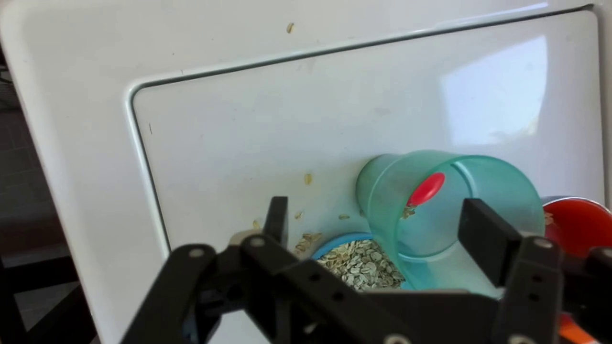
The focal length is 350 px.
Question: Estimate depth: the spot at pixel [142, 179]. Report lengths in cm.
Answer: 31.1 cm

Question: how far the lid at [262, 129] from the spot at pixel [500, 252]
Report lengths in cm.
Answer: 22.7 cm

Question: Distance of the spot at pixel [366, 15] relative to the spot at pixel [142, 179] (cm)?
Answer: 24.5 cm

